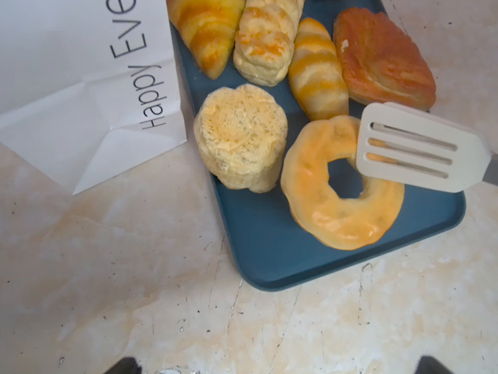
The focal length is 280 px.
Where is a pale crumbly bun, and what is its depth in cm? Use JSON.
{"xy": [238, 138], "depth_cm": 23.9}
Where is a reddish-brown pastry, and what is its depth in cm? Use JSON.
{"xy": [382, 59], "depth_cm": 30.1}
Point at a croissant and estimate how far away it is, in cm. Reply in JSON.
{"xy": [204, 11], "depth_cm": 27.4}
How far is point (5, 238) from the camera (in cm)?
23.4
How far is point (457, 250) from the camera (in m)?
0.319
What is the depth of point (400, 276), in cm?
29.7
